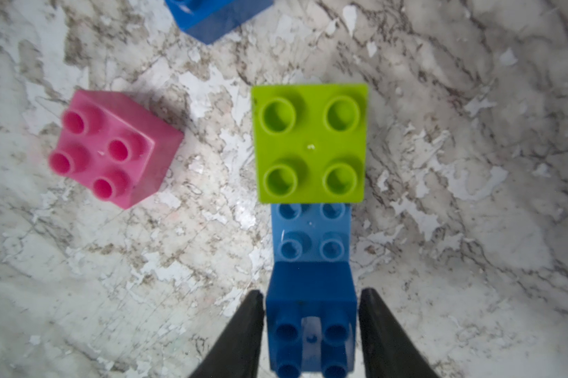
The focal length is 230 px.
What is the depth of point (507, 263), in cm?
11.7
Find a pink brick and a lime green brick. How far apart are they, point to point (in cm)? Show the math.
Pink brick: at (118, 145), depth ≈ 8.5 cm
Lime green brick: at (309, 120), depth ≈ 6.9 cm
Gap in the image plane ≈ 7.0 cm
Depth gap = 8.5 - 6.9 = 1.6 cm
Straight-line distance = √(gap in the image plane² + depth gap²) = √(7.0² + 1.6²) = 7.2 cm
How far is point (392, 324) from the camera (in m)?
0.075
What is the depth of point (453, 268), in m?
0.118
